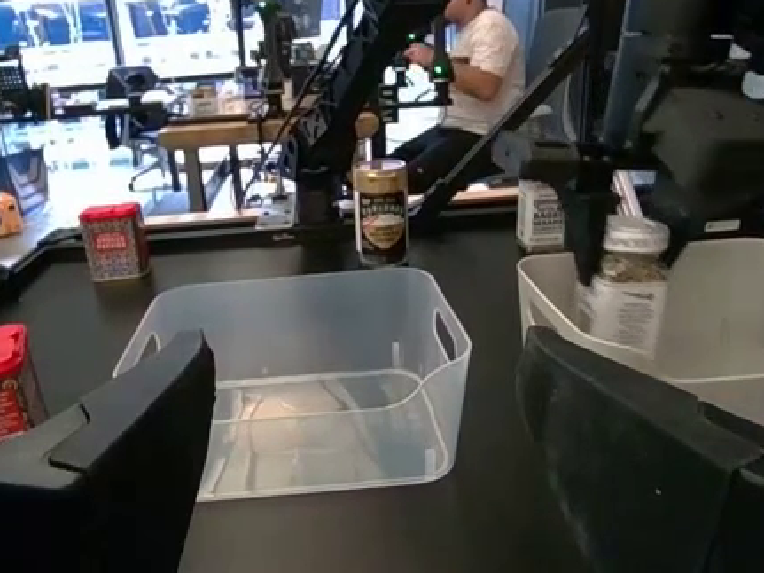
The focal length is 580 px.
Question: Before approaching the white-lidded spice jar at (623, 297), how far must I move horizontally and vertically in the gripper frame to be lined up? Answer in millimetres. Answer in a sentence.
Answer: You'd move 165 millimetres to the right and 73 millimetres down.

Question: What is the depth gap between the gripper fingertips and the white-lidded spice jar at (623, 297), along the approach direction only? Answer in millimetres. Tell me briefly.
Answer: Around 201 millimetres forward.

